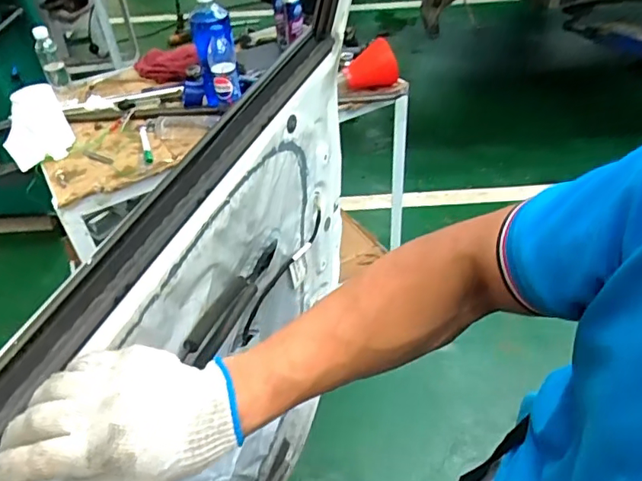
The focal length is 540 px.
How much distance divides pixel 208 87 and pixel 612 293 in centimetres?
116.8

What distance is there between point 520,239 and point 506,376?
127.9 cm

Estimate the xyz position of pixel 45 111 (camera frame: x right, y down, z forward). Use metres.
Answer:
(-0.610, -0.286, 1.185)

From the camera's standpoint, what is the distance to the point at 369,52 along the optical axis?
137.2cm

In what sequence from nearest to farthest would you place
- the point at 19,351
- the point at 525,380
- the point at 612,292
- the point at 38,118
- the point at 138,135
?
the point at 612,292 < the point at 19,351 < the point at 38,118 < the point at 138,135 < the point at 525,380

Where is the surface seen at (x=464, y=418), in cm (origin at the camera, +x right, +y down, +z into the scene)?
(40.3, 50.3, 150.7)

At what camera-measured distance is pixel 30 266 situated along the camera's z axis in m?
2.122

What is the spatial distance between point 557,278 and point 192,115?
3.663 feet

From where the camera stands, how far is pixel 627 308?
285mm

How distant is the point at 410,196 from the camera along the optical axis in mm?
2310

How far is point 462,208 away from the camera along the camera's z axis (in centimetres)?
234.4

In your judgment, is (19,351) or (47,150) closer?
(19,351)

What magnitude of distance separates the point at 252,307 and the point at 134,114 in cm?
86.2

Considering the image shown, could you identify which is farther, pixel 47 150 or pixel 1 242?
pixel 1 242

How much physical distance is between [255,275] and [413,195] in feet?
5.553

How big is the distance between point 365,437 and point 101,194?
3.164 ft

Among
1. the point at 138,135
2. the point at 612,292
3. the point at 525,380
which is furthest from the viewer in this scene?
the point at 525,380

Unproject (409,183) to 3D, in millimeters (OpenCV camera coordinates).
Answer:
(391, -251, 2369)

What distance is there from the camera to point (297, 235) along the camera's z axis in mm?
773

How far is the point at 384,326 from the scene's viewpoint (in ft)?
1.328

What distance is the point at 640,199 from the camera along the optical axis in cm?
28.6

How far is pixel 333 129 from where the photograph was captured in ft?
2.576

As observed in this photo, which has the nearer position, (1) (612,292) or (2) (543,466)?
(1) (612,292)
